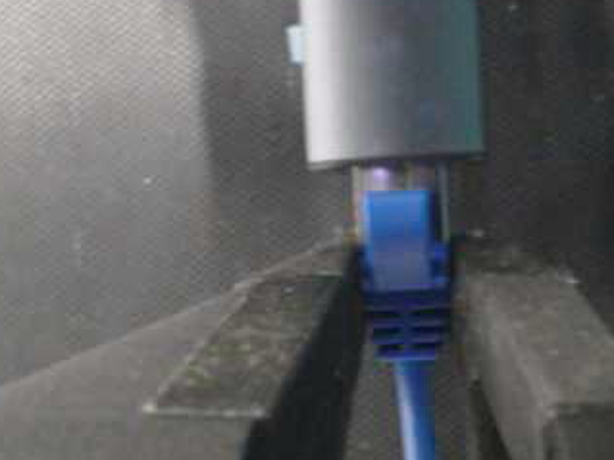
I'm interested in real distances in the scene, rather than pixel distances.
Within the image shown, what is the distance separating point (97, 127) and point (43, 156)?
0.010 m

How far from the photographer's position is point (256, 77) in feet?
0.666

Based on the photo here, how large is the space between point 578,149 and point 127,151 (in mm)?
72

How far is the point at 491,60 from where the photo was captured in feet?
0.644

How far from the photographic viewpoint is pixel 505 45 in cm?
19.6

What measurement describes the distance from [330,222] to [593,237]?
0.041 metres

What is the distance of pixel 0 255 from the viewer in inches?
8.16

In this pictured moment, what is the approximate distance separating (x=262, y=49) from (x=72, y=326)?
0.177ft

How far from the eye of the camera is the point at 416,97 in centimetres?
15.5

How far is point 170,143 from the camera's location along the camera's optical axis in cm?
20.4

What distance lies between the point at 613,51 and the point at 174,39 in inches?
2.79

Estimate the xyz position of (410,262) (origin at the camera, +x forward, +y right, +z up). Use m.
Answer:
(0.158, 0.013, -0.004)

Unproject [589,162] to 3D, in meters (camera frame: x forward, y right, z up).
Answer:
(0.191, 0.044, 0.010)

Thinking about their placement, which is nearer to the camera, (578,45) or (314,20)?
(314,20)

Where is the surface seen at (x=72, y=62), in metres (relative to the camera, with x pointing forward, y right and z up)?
(0.209, -0.039, 0.028)

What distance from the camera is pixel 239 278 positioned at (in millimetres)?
199

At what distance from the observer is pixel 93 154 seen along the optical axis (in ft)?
0.678

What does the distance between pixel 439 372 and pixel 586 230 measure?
0.104 ft

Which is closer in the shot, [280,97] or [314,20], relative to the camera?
[314,20]

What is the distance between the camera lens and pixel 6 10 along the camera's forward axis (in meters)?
0.213
